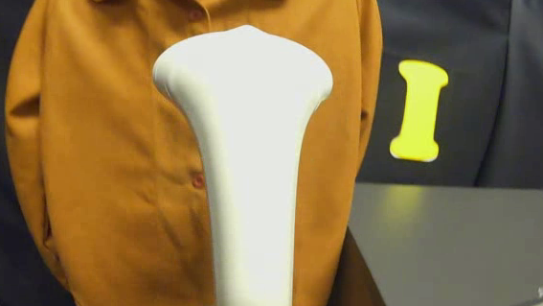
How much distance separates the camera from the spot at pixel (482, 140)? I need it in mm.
880 mm

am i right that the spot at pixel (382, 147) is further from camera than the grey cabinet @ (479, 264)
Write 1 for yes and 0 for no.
1

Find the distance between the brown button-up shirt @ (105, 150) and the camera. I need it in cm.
29.7 cm

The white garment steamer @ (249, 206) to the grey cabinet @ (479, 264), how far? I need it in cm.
29.8 cm

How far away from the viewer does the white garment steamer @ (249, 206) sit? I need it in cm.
11.4 cm

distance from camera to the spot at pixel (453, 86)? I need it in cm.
80.6 cm

